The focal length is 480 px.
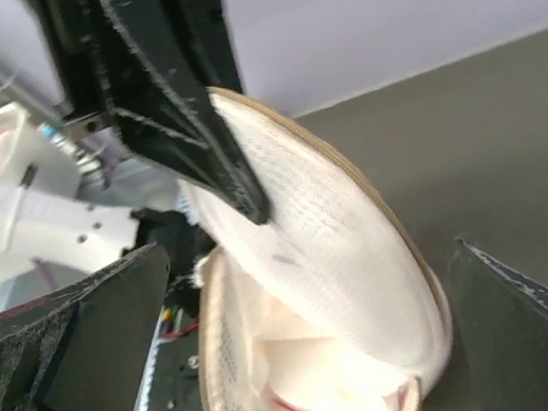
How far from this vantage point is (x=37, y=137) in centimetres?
82.2

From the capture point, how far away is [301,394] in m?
0.367

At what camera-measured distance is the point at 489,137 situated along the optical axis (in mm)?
515

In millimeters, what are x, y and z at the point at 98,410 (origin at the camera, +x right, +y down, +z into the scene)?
(-37, 44, 108)

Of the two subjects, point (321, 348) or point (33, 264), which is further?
point (33, 264)

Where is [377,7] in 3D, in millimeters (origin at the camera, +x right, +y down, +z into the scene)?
(134, -258, 605)

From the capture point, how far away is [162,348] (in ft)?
1.996

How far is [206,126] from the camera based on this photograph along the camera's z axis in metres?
0.185

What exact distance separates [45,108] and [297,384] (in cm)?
62.9

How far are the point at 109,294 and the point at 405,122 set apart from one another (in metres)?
0.535

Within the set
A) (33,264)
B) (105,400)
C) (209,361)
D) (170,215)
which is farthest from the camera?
(33,264)

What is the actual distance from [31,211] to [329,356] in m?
0.303

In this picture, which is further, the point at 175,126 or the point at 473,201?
the point at 473,201

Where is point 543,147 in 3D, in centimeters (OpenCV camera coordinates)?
(28.3, -6.1, 47.5)

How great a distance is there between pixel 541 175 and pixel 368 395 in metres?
0.288

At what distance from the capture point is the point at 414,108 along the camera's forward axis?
23.41 inches

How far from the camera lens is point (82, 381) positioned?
101 mm

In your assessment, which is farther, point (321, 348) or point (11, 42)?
point (11, 42)

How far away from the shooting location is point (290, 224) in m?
0.192

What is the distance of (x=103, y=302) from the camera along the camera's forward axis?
109 mm

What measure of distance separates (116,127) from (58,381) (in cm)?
14.6

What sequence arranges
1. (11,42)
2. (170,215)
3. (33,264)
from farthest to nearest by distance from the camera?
(33,264) > (11,42) > (170,215)

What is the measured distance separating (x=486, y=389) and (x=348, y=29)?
59.7 cm
